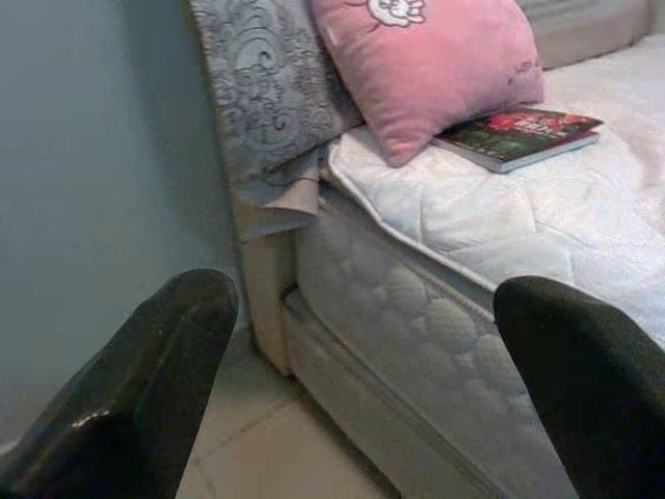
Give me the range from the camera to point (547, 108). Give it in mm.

Approx. 714 mm.

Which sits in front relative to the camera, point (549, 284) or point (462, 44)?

Point (549, 284).

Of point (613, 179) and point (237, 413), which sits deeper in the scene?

Point (237, 413).

